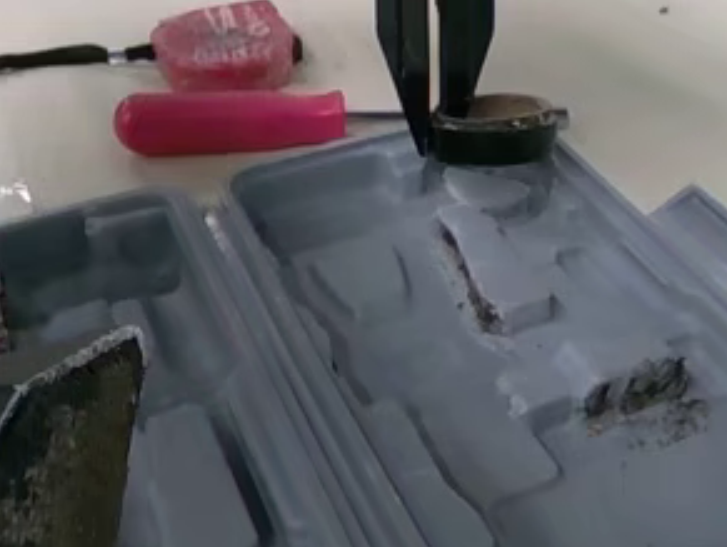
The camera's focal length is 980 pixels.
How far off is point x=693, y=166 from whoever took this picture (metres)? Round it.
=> 0.35 metres
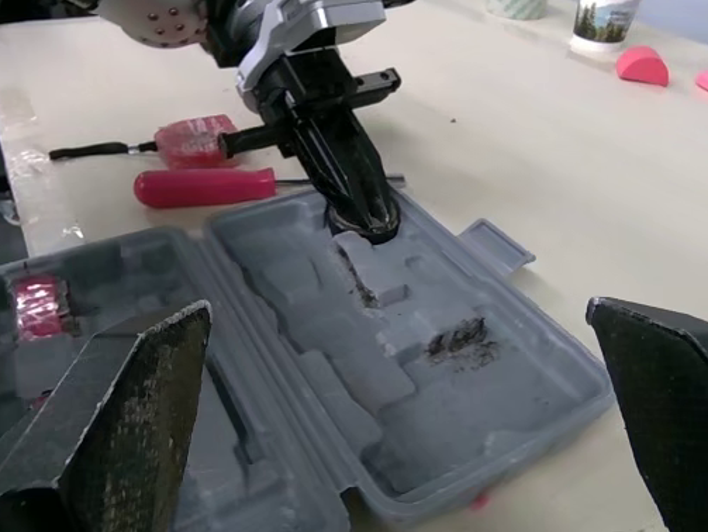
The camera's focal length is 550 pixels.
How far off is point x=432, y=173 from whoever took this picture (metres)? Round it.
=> 0.38 metres
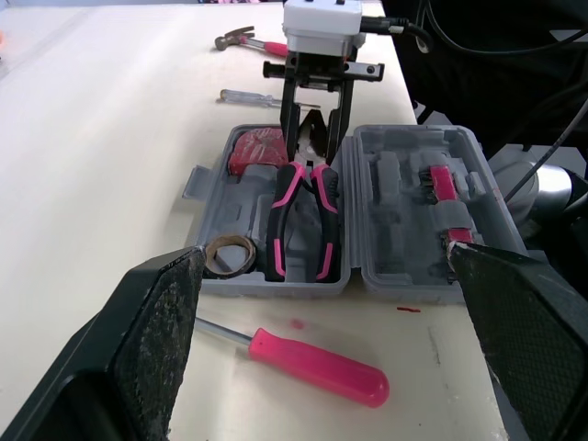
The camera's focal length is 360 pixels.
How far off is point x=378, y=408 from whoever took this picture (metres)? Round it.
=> 0.21 metres
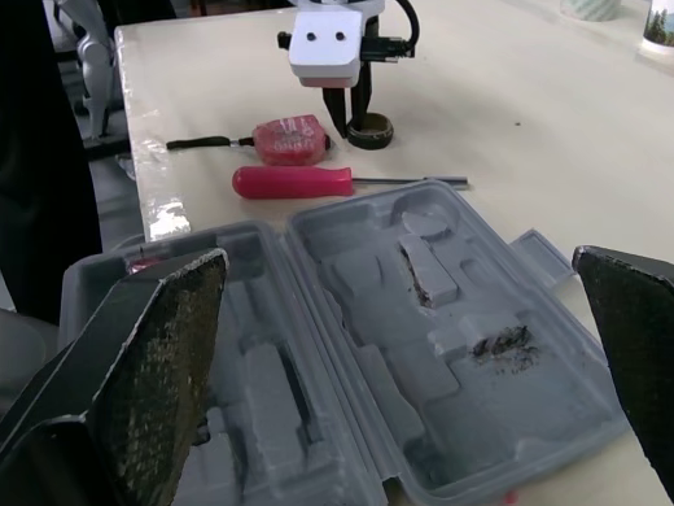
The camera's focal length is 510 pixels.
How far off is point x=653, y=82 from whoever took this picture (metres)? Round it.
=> 0.50 metres
